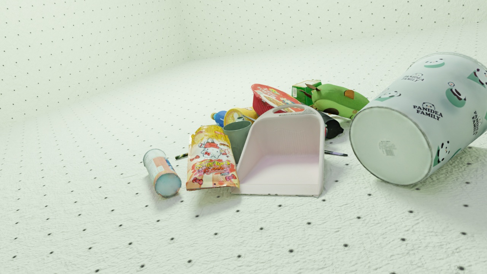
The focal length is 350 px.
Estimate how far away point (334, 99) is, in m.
1.053
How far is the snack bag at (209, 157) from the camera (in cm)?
88.1
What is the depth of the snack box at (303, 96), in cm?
130.6
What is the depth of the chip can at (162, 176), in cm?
96.9
